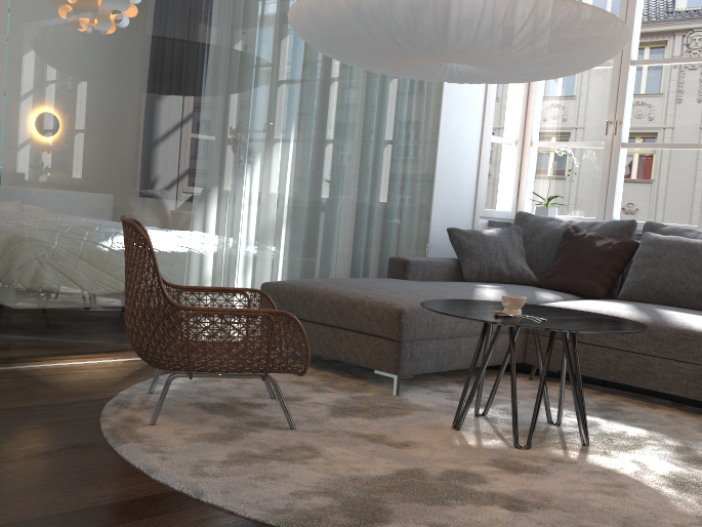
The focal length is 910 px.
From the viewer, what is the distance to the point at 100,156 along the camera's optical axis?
411 centimetres

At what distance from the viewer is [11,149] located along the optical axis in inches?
150

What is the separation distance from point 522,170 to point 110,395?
3.83 meters

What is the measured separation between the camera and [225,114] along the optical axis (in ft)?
15.1

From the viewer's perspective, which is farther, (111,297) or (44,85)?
(111,297)

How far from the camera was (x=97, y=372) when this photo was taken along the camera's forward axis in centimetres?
397

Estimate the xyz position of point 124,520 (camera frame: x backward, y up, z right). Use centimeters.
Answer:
(-223, -64, -56)

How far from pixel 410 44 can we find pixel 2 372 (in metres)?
2.17

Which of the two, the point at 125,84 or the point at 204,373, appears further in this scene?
the point at 125,84

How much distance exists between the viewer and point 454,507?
2536 mm

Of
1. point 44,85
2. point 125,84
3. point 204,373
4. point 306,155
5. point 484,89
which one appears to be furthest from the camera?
point 484,89

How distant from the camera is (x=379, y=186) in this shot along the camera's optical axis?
5.47 metres

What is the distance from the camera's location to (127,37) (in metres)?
4.15

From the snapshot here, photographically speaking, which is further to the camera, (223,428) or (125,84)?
(125,84)

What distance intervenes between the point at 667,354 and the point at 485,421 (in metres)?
1.06

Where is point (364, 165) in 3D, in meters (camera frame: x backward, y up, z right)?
(-5.36, 0.58, 0.08)

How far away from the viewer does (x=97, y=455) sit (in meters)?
2.74

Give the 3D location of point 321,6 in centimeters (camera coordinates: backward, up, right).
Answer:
(-357, 101, -12)

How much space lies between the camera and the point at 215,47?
451 centimetres

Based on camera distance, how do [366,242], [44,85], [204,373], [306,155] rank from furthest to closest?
[366,242] > [306,155] > [44,85] > [204,373]

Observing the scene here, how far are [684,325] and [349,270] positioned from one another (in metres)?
1.96

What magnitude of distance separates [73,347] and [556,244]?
2908 millimetres

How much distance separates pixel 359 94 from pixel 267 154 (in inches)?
30.3
